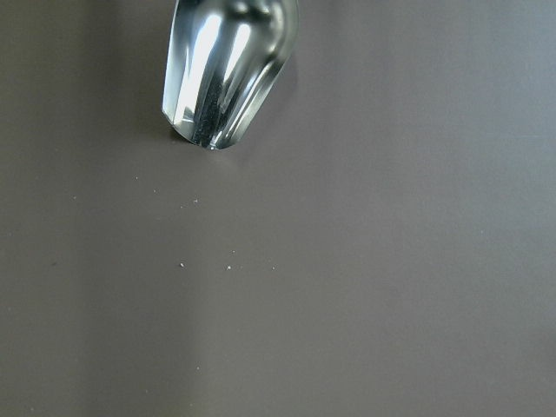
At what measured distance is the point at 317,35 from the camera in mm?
353

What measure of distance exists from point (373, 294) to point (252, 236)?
0.379 ft

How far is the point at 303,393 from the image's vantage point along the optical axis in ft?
1.119

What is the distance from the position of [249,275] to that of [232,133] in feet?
0.397

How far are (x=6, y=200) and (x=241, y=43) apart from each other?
9.33 inches

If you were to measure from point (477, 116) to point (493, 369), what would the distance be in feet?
0.727

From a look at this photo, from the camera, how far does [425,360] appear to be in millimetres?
346

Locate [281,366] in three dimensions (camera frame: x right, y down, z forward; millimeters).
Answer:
(2, 135, 341)

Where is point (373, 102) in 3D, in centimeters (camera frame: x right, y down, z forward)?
(8.3, -9.2, 35.3)

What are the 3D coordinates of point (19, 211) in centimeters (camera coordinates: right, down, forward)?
(-21.9, 0.4, 33.8)

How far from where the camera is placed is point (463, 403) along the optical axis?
0.346m

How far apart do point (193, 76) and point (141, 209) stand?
0.120 metres

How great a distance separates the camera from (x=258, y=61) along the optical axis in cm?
32.7

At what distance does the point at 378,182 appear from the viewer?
0.350m

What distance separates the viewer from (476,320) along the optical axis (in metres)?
0.349

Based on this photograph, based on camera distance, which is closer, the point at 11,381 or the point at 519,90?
the point at 11,381

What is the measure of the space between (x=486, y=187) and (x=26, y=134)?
0.400 metres

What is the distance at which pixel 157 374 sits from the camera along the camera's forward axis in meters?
0.337

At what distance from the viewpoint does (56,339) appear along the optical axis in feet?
1.099
